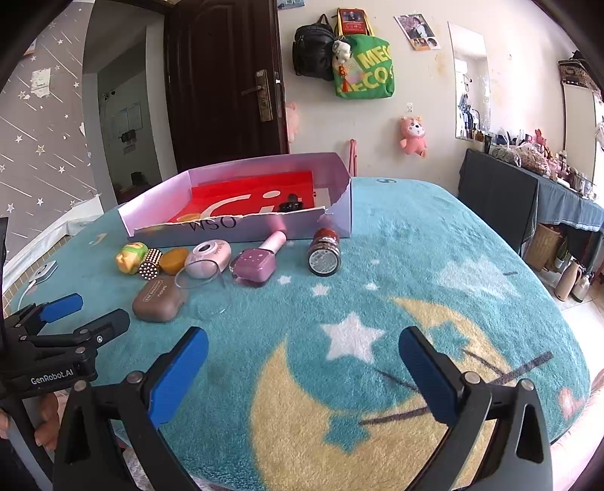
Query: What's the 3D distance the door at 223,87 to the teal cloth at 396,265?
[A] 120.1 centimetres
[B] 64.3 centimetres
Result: A
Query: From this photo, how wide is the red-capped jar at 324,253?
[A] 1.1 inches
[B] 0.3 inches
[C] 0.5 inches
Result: A
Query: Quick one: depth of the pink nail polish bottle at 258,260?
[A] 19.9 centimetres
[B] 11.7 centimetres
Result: A
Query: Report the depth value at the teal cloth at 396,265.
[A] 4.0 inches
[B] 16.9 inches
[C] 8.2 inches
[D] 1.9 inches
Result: C
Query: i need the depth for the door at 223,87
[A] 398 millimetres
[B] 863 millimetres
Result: B
